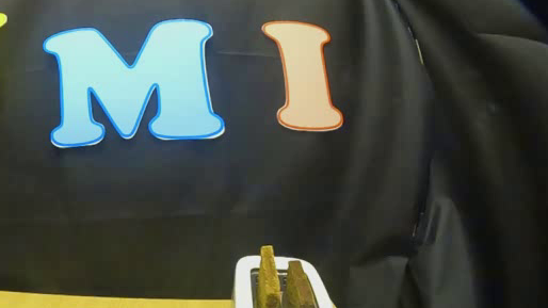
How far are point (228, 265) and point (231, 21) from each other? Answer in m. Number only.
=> 0.614
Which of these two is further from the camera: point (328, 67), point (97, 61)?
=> point (328, 67)
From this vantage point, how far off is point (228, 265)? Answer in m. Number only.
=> 0.720
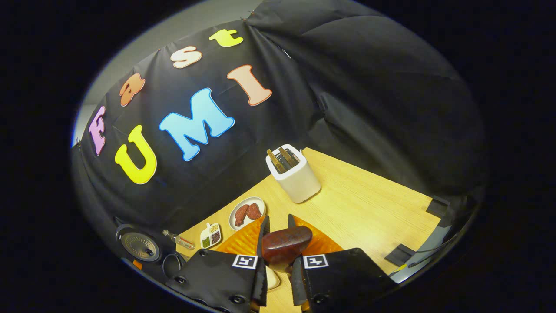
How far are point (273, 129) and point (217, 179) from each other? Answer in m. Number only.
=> 0.457
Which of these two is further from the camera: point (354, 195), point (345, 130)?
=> point (345, 130)
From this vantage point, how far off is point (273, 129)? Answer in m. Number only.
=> 0.805
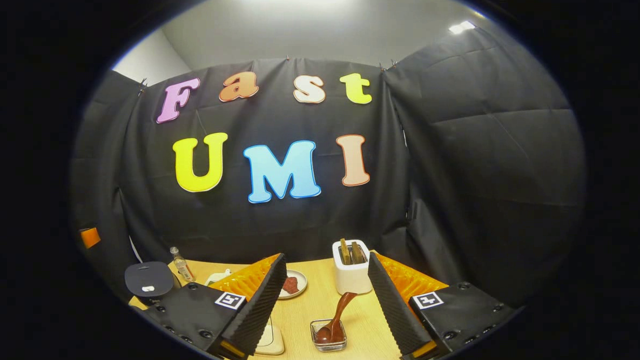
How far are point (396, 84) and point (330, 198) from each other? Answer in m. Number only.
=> 0.904
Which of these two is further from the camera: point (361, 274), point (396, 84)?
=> point (396, 84)
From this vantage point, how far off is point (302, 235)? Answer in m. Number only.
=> 0.834
